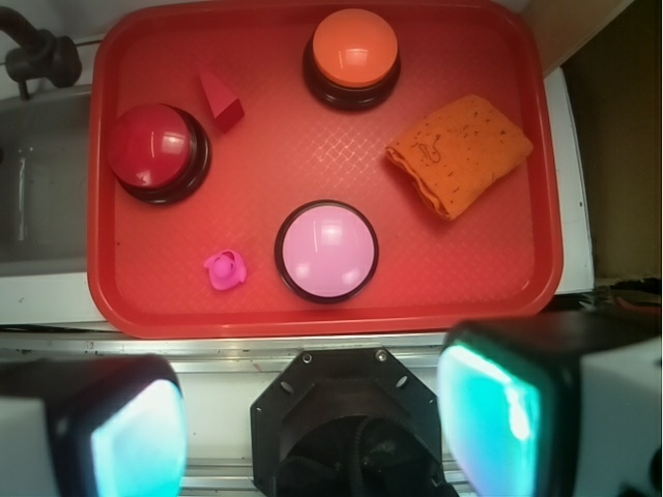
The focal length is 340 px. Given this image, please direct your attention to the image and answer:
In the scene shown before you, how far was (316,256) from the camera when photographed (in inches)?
10.51

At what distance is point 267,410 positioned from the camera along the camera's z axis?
27.9 centimetres

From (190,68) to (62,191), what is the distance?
161 millimetres

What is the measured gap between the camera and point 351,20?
0.908ft

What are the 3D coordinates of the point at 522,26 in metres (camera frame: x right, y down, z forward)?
(0.196, -0.214, 0.298)

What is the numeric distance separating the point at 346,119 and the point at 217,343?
22.7 cm

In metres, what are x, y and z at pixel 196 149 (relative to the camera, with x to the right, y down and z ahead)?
(-0.099, -0.086, 0.282)

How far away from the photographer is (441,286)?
11.74 inches

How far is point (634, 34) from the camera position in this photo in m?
0.241

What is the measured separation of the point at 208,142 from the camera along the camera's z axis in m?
0.297

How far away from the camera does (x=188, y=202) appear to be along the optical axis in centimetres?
29.6

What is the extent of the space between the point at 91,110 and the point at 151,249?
0.138 m

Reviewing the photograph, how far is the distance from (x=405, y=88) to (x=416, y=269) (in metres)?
0.167

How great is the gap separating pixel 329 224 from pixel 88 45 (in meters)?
0.297

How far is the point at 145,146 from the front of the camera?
10.56 inches

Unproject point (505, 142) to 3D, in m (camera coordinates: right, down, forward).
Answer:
(0.161, -0.094, 0.281)

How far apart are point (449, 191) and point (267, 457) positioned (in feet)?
0.858

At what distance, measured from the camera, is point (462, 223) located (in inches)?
11.90
